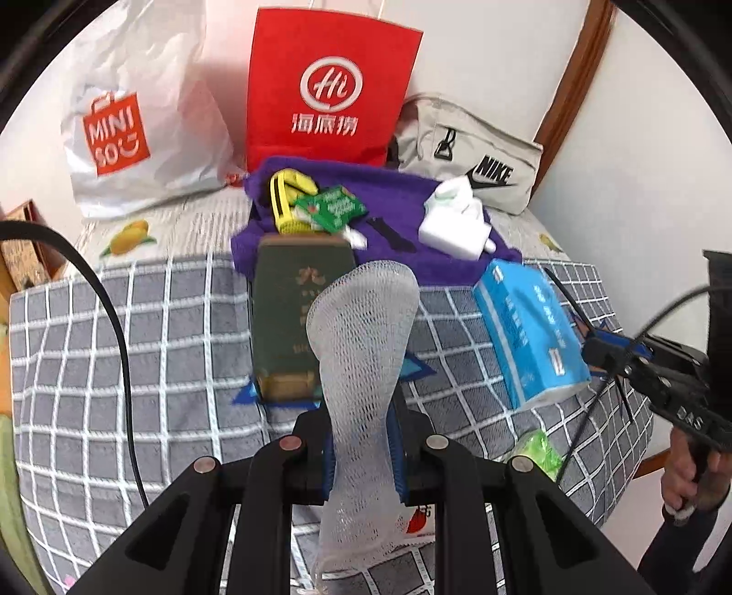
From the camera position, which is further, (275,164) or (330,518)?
(275,164)

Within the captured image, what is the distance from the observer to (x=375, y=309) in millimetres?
100

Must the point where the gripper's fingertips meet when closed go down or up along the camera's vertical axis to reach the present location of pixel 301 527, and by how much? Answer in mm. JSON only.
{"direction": "down", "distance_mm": 104}

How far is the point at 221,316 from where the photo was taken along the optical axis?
0.223m

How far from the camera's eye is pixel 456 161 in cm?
40.9

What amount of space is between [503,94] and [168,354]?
0.784 meters

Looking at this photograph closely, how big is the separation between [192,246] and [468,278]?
1.050ft

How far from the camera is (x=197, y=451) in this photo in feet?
0.529

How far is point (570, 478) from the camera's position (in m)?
0.202

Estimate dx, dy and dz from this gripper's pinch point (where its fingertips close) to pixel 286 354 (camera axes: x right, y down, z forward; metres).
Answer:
(-0.044, -0.013, 0.030)

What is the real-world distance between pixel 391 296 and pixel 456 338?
196mm

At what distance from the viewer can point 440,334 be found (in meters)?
0.273

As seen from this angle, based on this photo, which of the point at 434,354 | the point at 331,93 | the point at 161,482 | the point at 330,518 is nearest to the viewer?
the point at 330,518

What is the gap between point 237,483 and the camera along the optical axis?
65 millimetres

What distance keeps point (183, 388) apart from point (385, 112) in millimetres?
432

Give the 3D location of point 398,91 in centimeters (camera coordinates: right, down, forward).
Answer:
(5.4, -33.1, 31.1)

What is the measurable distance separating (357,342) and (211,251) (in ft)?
0.740

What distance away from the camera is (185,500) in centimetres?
5.1

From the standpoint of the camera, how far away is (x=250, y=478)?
0.062 meters

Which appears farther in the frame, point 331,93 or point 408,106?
point 408,106

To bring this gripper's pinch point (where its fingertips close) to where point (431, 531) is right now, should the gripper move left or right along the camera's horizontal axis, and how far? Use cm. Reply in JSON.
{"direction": "right", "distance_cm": 5.2}

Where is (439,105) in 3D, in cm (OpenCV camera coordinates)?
(13.2, -36.1, 36.3)

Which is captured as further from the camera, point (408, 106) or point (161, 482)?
point (408, 106)

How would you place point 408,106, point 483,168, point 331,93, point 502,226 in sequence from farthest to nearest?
point 502,226 > point 483,168 > point 408,106 > point 331,93

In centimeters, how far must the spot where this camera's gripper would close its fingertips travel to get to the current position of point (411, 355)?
12.7

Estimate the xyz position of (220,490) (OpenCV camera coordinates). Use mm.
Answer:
(-40, 49, 61)

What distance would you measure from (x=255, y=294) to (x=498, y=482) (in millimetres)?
175
